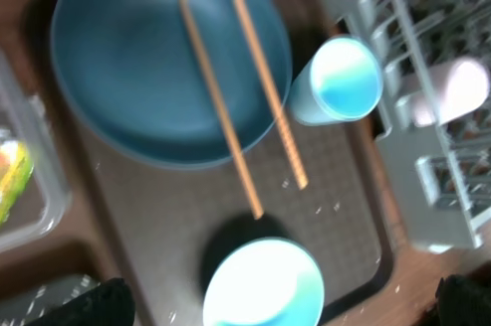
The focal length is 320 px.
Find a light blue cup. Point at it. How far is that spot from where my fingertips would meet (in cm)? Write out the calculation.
Where the fingertips would meet: pixel (279, 293), depth ≈ 9.5 cm
Light blue cup: pixel (337, 87), depth ≈ 35.2 cm
Forward = object depth − fingertip depth = 35.2 − 9.5 = 25.7 cm
Right of the fingertips ≈ 6.0 cm
Down from the fingertips ≈ -13.3 cm
Straight-line distance = √(forward² + right² + down²) = √(25.7² + 6.0² + (-13.3)²) = 29.6 cm
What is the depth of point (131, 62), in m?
0.31
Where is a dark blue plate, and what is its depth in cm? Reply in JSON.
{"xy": [122, 54], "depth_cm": 30.8}
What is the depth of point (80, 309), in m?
0.07
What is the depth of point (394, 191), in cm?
41.7
